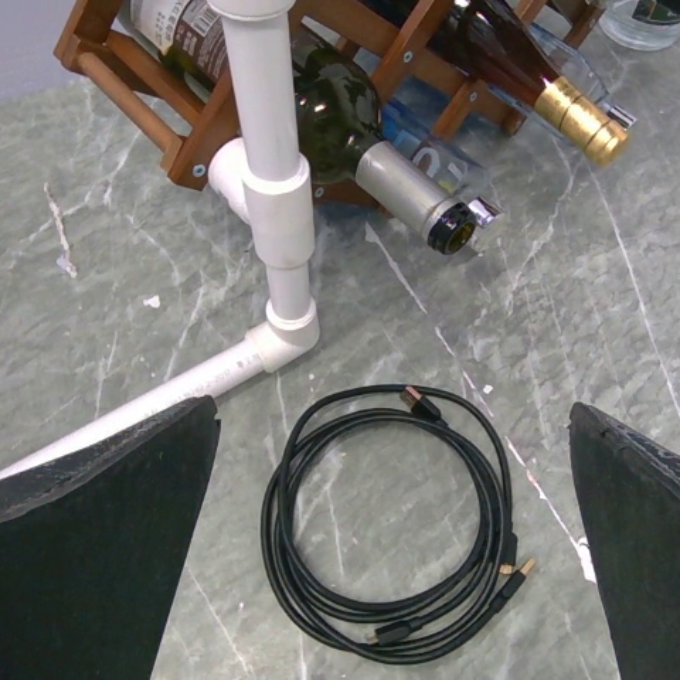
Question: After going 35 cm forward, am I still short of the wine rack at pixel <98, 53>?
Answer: no

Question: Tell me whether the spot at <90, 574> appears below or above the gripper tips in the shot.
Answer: below

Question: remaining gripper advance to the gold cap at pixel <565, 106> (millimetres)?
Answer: ~300 mm

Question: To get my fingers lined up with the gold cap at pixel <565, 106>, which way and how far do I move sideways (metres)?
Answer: right: 0.103 m

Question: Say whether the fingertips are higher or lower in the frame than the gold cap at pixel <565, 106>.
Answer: lower

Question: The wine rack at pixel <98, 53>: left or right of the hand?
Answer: left

